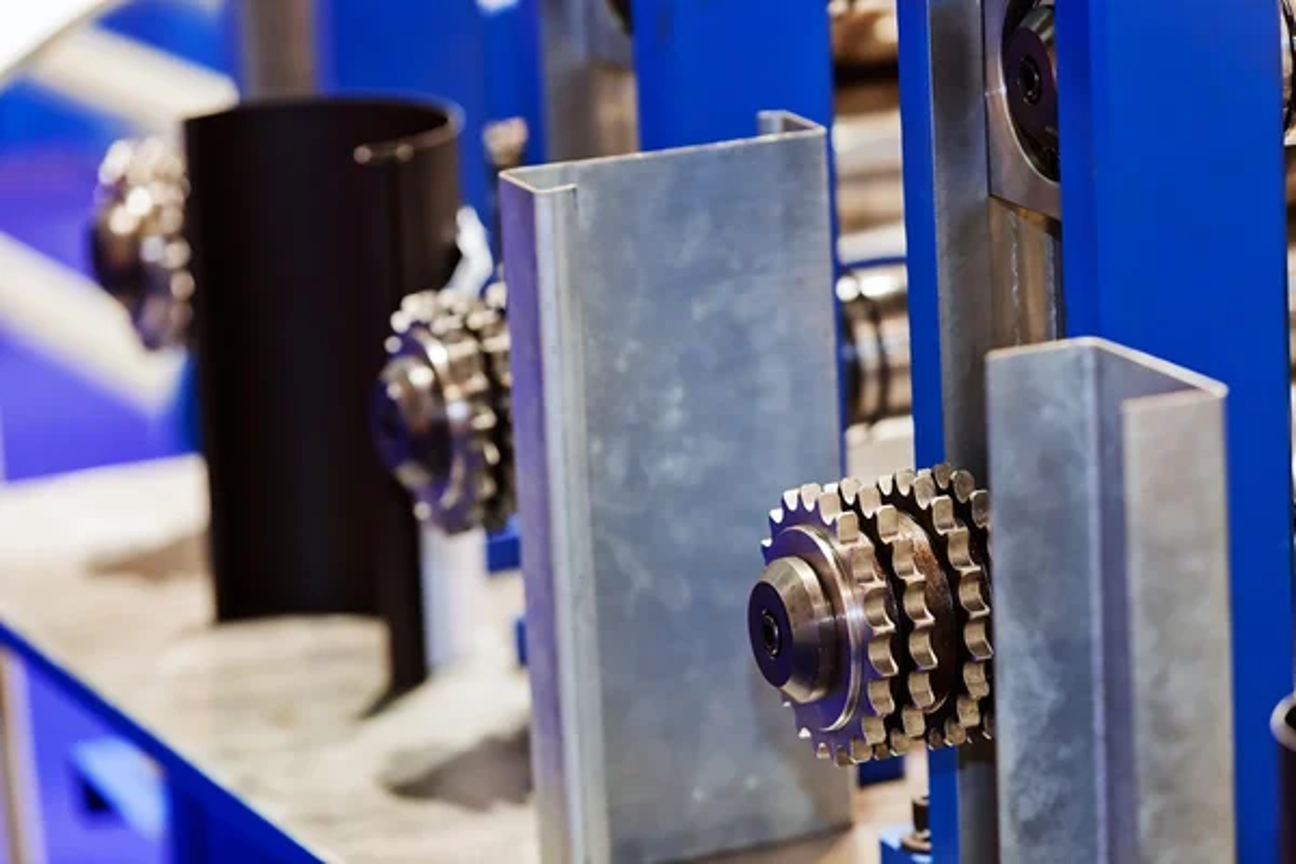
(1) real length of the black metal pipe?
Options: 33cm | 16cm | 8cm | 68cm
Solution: 33cm
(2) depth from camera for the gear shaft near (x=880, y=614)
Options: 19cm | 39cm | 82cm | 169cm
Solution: 169cm
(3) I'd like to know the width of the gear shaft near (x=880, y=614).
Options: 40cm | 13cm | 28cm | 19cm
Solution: 13cm
